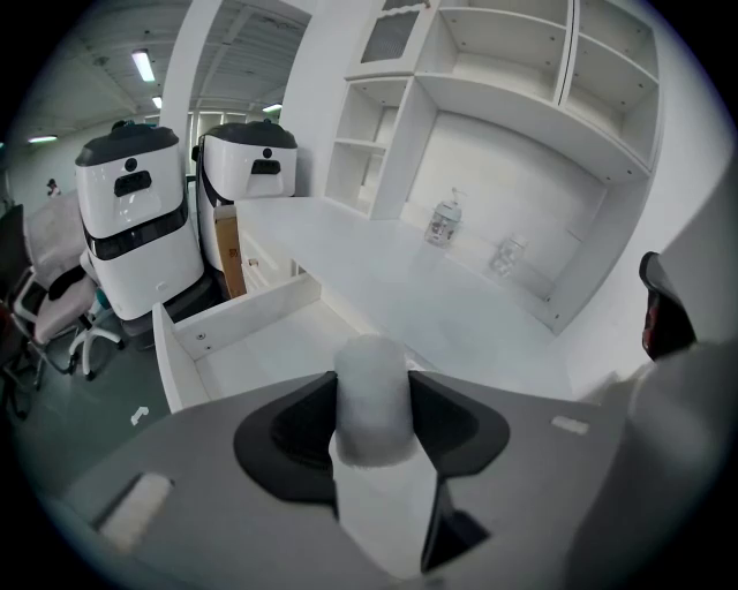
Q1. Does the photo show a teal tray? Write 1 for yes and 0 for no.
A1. 0

Q2. In this picture, how far from the camera is the surface at (249, 246)?
A2. approximately 17.6 inches

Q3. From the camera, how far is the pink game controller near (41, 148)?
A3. This image doesn't seem to have a pink game controller in it.

Q4. Locate any drawer with one point.
A4. (236, 325)

